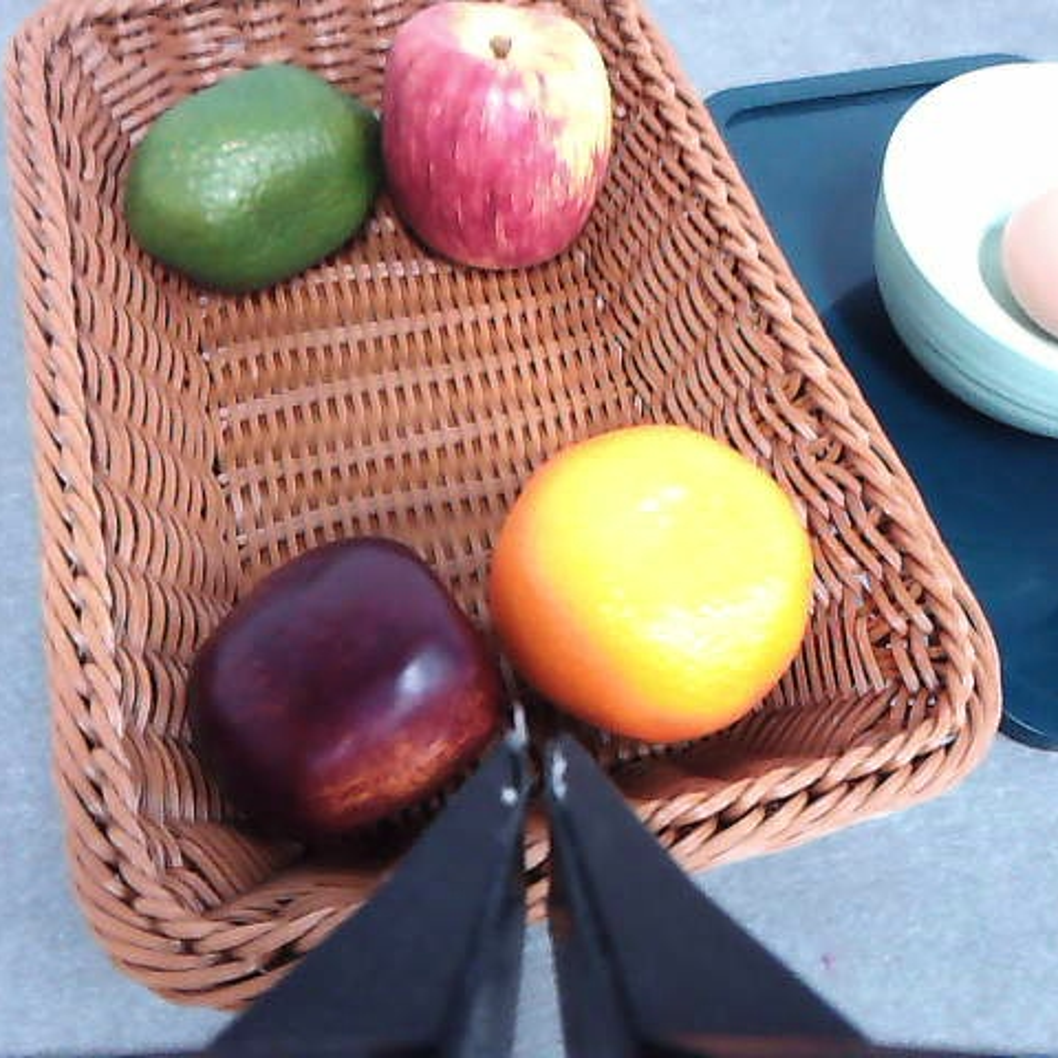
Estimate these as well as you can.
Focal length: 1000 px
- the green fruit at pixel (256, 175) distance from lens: 28.3 cm
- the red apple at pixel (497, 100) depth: 27.8 cm
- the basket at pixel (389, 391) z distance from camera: 30.8 cm
